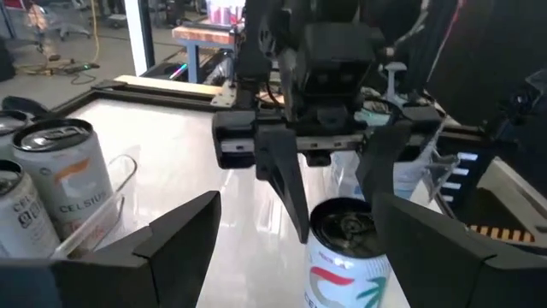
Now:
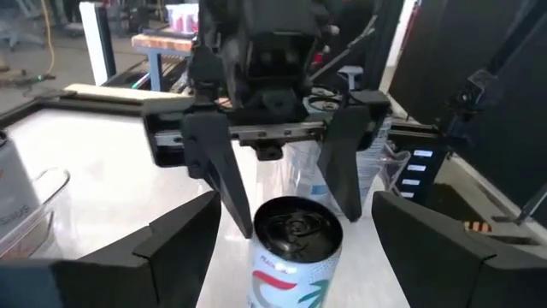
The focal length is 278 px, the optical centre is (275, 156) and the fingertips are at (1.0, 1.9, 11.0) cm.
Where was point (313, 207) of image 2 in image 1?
[365, 207]
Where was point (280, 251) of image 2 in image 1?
[338, 247]
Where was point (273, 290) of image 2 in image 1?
[331, 285]
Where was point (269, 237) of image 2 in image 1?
[326, 234]
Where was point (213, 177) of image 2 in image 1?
[277, 182]
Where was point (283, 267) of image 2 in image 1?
[341, 262]
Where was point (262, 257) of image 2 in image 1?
[320, 253]
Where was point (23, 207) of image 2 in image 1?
[101, 193]
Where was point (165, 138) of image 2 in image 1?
[230, 145]
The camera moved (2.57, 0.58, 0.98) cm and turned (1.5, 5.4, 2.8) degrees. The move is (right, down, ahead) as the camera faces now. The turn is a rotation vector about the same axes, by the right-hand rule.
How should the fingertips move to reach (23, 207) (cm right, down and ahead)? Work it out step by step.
In image 1: (101, 193)
Lens distortion: small
With the camera's turn undone = (101, 193) rotated by (-1.5, -5.4, -2.8) degrees = (64, 213)
Parallax in x = 64 - 23 = 41 px
Pixels from centre = 64 - 275 = -211 px
Depth = (focal length * move right - pixels from centre * move ahead) / parallax = (278 * 2.57 - (-211) * 0.98) / 41 = (714.46 - (-206.78)) / 41 = 921.24 / 41 = 22.5 cm
Right of the camera: about -20.7 cm
Down from the camera: about 4.2 cm
Offset = (right, down, depth) - fingertips = (-20.7, 4.2, 22.5) - (1.0, 1.9, 11.0) = (-21.7, 2.3, 11.5) cm
Between the fingers? no
